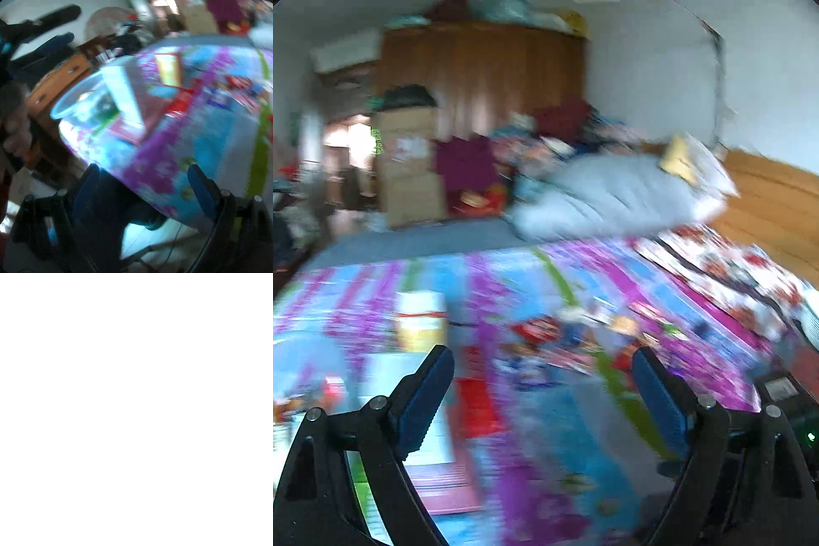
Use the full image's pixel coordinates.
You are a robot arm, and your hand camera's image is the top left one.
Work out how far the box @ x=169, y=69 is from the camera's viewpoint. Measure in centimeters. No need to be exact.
39 cm

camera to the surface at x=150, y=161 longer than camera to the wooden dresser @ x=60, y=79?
nope

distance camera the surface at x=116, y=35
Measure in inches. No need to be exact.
66 in

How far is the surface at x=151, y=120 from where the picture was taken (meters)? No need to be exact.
0.34 m

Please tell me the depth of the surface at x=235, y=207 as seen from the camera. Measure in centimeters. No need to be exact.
5 cm

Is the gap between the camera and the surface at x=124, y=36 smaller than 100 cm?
nope

